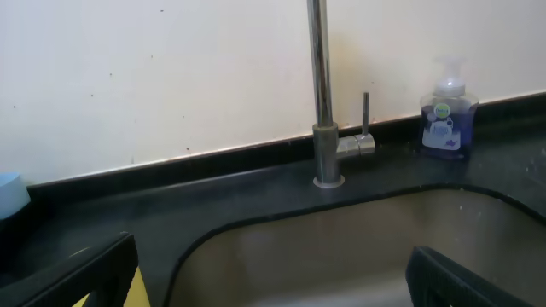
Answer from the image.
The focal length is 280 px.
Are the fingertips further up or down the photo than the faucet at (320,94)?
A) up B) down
B
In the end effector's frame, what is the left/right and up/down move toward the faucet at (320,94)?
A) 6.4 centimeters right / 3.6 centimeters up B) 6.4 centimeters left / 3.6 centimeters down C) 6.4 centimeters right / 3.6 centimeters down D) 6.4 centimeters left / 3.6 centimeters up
C
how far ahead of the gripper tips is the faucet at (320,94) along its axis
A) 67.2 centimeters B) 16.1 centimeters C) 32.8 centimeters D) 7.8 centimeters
C
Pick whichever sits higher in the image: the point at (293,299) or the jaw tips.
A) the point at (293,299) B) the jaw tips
B
